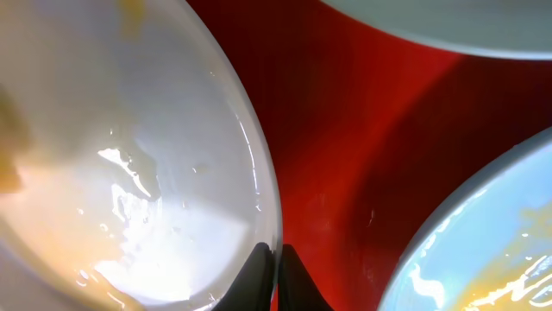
How far back from the lens is the spot at pixel (200, 274), in centimetres? No need to be exact.
13cm.
depth from camera for the point located at (492, 233)
(Unit: centimetres) No need to be exact.
9cm.
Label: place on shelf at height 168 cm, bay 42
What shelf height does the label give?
168 cm
Could you estimate how far the spot at pixel (221, 169) is from the camera, in centimetres? No need to be exact.
11cm.
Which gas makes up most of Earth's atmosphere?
Nitrogen
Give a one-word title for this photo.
Dishes
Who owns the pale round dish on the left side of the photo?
The photo doesn't show who owns it, so I can't tell.
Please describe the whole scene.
Three pale, rounded dishes or plates, each only partly in view, sit on a red surface. Shiny reflections show on the dishes at the left and lower right, along with yellowish patches. Dark gripper tips reach in from the bottom edge, by the rim of the left dish.
Please report the distance between the lens and the spot at pixel (280, 72). (Unit: centimetres) No need to be exact.
9cm.
